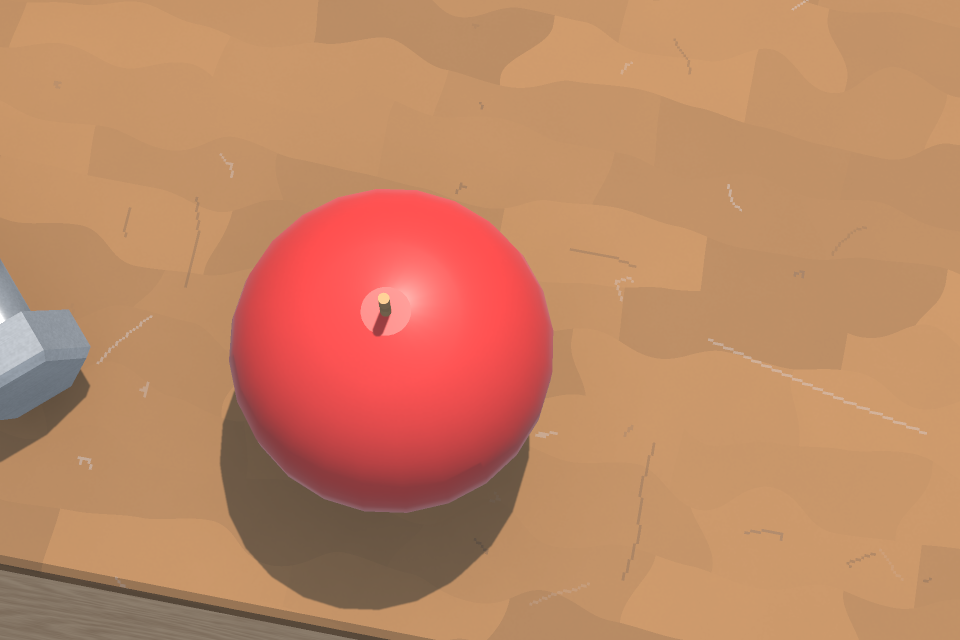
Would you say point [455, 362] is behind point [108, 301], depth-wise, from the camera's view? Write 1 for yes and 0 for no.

0

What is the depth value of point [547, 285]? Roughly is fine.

Approximately 44 cm.

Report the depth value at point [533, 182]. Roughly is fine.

44 cm or so.

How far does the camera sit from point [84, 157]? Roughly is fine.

Its depth is about 45 cm.

